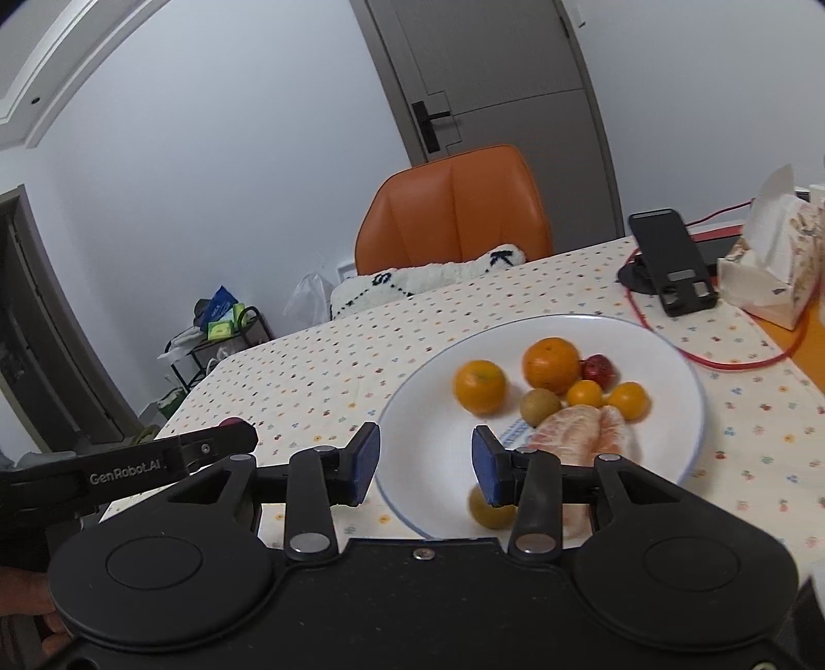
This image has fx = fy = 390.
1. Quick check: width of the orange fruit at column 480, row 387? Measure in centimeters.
3.7
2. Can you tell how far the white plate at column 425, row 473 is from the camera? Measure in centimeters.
23.6
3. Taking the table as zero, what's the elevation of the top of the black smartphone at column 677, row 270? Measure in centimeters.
6.8
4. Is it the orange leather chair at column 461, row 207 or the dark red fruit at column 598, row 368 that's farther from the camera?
orange leather chair
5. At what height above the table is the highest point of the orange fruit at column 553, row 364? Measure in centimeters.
4.3
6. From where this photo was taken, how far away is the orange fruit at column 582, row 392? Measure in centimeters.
22.7
